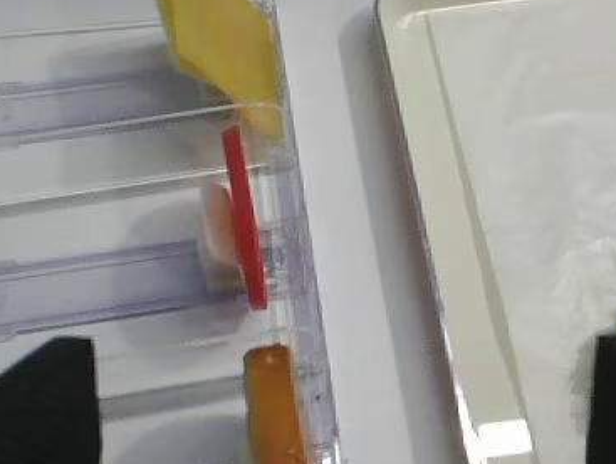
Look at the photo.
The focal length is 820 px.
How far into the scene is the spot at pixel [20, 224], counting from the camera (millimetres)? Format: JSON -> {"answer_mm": 429}
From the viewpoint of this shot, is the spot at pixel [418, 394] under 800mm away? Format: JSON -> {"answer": true}
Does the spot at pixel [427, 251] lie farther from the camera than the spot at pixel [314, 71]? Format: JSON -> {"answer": false}
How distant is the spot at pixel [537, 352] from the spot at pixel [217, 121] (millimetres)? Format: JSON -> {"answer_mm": 207}
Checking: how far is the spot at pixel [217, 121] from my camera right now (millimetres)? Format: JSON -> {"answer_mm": 451}
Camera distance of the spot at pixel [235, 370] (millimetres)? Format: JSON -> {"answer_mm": 391}
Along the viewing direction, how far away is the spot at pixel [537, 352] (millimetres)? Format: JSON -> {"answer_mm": 385}
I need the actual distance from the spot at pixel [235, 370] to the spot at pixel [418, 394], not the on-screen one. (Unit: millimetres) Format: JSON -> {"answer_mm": 86}
